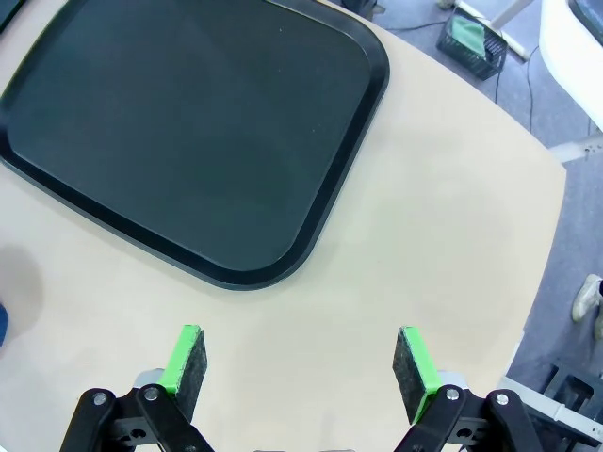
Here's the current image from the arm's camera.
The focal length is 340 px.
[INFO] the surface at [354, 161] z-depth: 0.28 m.
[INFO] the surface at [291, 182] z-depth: 0.27 m.
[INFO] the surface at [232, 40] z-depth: 0.27 m.
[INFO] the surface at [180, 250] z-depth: 0.26 m.
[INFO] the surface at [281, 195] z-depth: 0.27 m.
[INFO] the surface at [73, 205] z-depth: 0.24 m.
